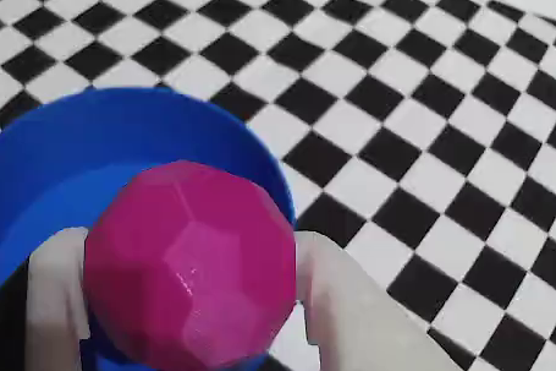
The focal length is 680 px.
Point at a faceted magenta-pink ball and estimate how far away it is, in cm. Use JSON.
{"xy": [190, 262], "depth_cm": 10.4}
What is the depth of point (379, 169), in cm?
24.3
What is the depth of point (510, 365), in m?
0.192
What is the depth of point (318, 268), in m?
0.108
